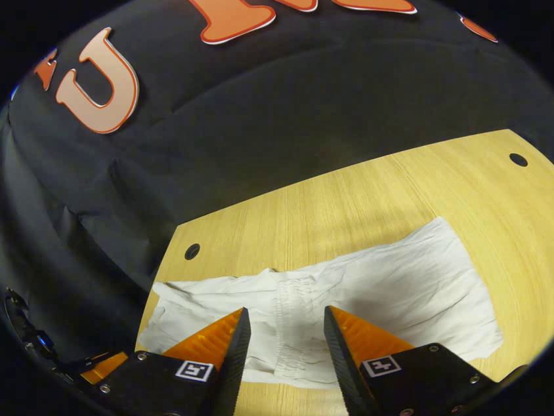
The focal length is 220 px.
1. i need the depth for the point at (339, 104)
Use centimeters.
Maybe 32.4 cm.
2. Compared with the point at (449, 238), is the point at (255, 231) closer to the camera?
Nope
3. What's the distance from my viewpoint to the point at (352, 248) in centimeters?
It's about 31.9 cm away.
4. Compute the depth of the point at (168, 89) in camera coordinates. Use centimeters.
It's about 28.8 cm away.
5. How far is the point at (406, 282) from me, looking through this camera in centimeters?
21.1 cm or so.
6. how far the point at (352, 248) from the point at (339, 104)
Use centimeters.
28.5 cm
7. Depth reading at the point at (222, 157) in centimeters?
The point at (222, 157) sits about 43.7 cm away.
8. Could you tell me how far apart the point at (168, 89) and the point at (449, 238) really are in centimeters?
Close to 53.5 cm.
